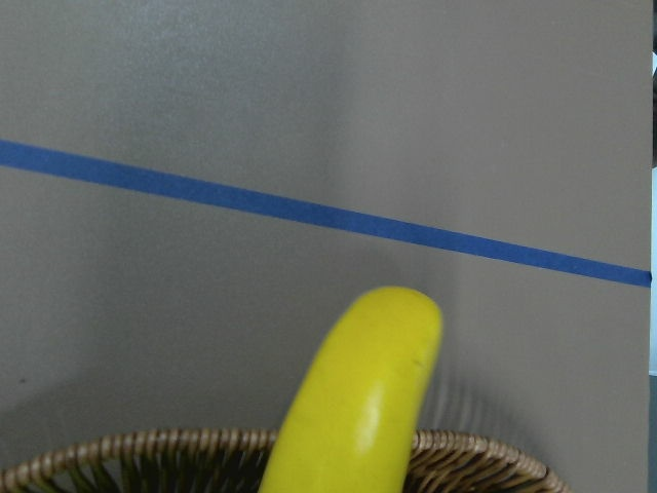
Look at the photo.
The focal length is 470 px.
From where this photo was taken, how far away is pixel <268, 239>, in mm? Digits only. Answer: 208
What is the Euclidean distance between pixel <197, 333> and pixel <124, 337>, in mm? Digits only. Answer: 28
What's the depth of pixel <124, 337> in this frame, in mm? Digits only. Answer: 185
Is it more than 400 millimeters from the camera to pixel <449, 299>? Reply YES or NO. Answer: NO.
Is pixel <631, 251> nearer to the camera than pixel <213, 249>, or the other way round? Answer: pixel <213, 249>
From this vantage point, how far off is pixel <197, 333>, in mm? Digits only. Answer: 194
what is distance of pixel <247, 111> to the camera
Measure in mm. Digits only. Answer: 211
